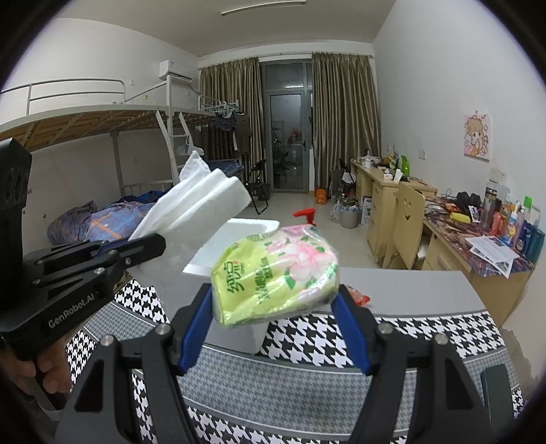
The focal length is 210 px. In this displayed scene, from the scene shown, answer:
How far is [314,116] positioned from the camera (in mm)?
3196

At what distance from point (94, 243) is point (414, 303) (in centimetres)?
53.2

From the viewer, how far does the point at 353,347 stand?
0.076 metres

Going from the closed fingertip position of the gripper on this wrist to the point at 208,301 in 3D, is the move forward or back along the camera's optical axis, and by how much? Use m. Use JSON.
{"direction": "back", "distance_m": 0.028}

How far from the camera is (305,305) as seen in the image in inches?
4.05

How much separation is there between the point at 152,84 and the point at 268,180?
2.787 meters

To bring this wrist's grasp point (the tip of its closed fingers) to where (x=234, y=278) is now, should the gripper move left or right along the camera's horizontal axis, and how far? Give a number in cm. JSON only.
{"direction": "left", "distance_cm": 2.2}

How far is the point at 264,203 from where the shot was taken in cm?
347.1

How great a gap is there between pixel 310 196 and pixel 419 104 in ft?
8.365

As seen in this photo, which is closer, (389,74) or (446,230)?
(446,230)

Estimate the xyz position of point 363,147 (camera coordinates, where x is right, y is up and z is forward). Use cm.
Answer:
(157.7, 148.3, 320.6)

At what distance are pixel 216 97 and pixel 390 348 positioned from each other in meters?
4.385

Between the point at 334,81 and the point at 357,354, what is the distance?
3954 millimetres

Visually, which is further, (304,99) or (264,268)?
(304,99)

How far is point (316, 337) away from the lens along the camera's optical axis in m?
0.323

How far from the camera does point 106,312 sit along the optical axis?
34.7cm

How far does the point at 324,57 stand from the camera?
263.1 centimetres

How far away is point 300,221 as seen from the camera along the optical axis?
272.9 centimetres

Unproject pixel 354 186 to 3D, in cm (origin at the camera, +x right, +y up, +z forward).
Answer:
(119.2, 68.1, 287.2)

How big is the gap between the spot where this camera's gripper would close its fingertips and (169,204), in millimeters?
108

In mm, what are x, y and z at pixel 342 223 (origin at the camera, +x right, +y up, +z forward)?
(861, 117, 2504)

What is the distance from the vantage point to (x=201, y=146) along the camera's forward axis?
371.8cm

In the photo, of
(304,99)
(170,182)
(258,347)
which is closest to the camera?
(258,347)

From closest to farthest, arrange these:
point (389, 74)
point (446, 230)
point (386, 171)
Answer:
point (446, 230)
point (386, 171)
point (389, 74)

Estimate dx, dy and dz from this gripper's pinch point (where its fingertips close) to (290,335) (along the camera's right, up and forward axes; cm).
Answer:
(2.8, -14.2, 20.2)

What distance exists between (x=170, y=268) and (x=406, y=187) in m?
1.185

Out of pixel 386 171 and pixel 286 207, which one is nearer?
pixel 386 171
